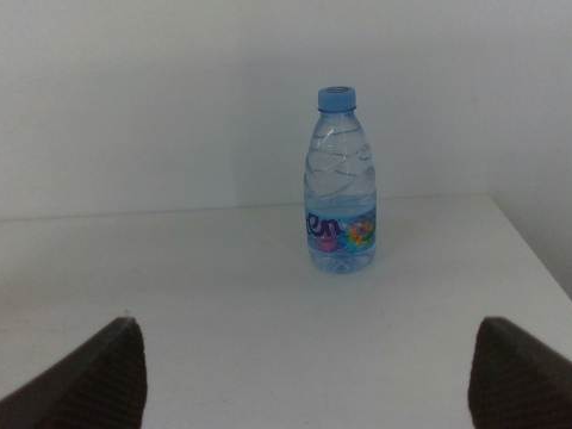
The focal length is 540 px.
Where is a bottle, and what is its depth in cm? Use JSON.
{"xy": [340, 176], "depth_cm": 46.2}
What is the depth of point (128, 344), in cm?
10.6
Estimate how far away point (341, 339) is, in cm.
42.6
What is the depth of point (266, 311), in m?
0.466
